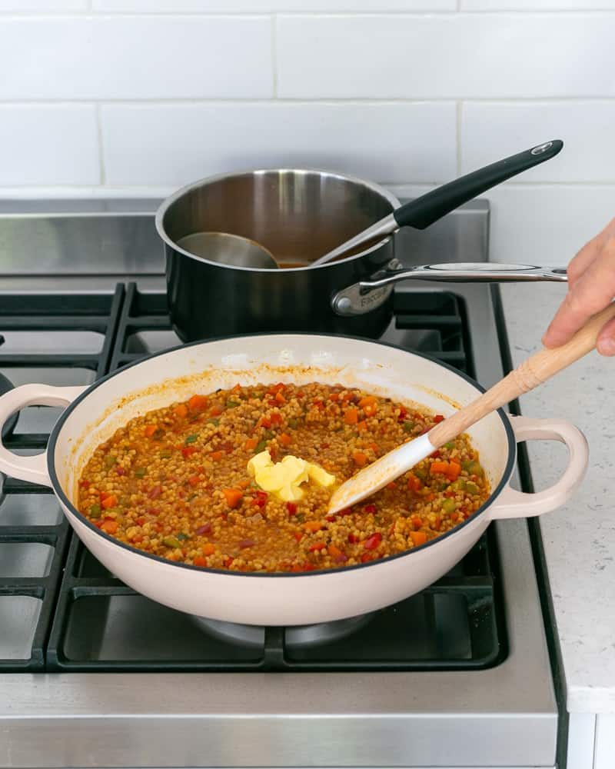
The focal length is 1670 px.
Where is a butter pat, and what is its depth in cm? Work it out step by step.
Position in the image: (286, 475)
Edge pixels: (247, 470), (334, 481)
Size in pixels = sqrt((334 - 247)^2 + (481 - 470)^2) = 88 px
Actual size: about 5.8 cm
Distance from the camera = focal length * actual size / size in pixels = 1670 * 5.8 / 88 = 110.1 cm
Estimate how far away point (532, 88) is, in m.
1.364
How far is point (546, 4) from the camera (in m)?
1.330
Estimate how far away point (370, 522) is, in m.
1.082
